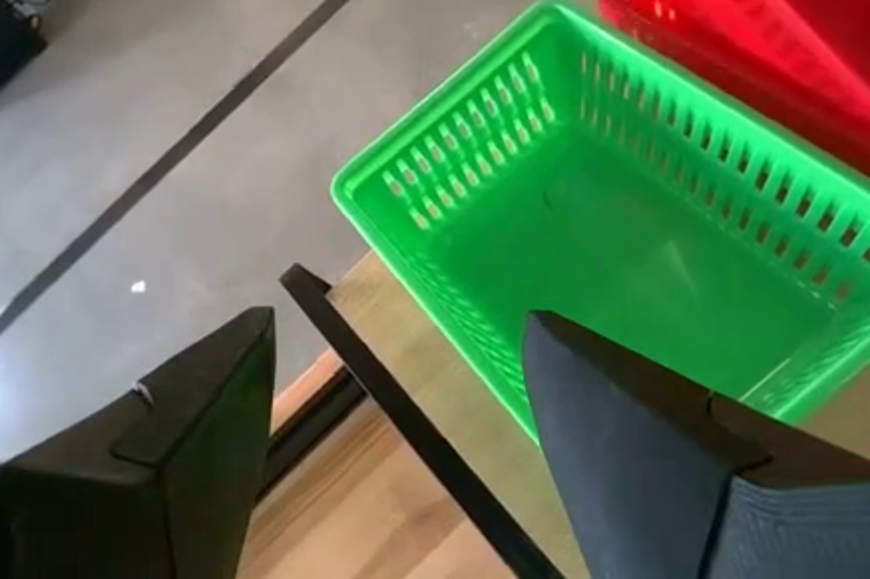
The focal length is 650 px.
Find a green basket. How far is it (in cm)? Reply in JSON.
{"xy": [580, 190], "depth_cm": 26.4}
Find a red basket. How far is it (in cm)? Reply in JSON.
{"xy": [642, 12], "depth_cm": 23.9}
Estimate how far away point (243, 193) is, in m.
1.785
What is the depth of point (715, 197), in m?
0.228
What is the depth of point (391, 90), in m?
1.728
